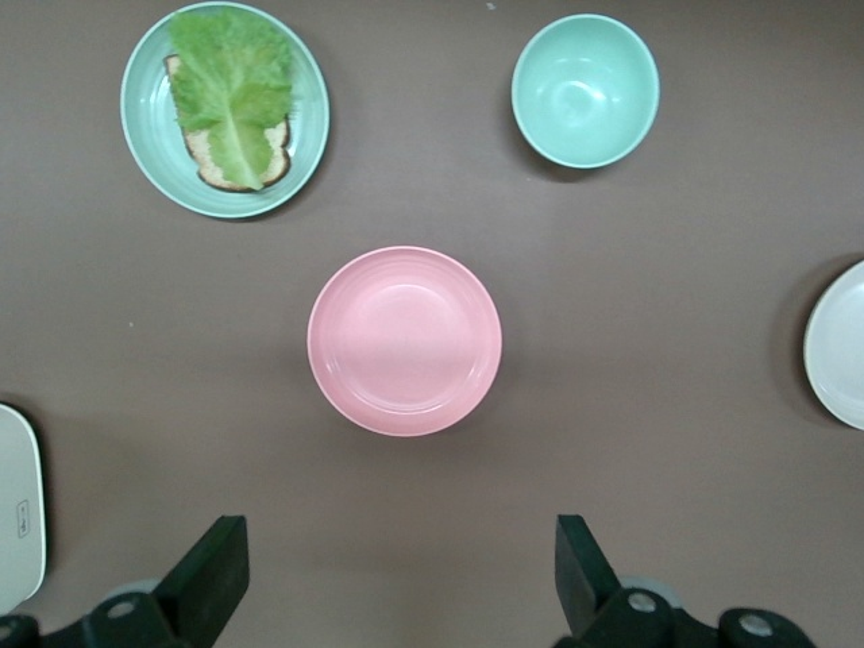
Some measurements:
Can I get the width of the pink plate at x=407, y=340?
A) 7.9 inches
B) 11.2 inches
A
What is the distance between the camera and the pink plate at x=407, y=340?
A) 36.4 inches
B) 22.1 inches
B
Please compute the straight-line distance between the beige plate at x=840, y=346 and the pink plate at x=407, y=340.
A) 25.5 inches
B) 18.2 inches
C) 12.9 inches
B
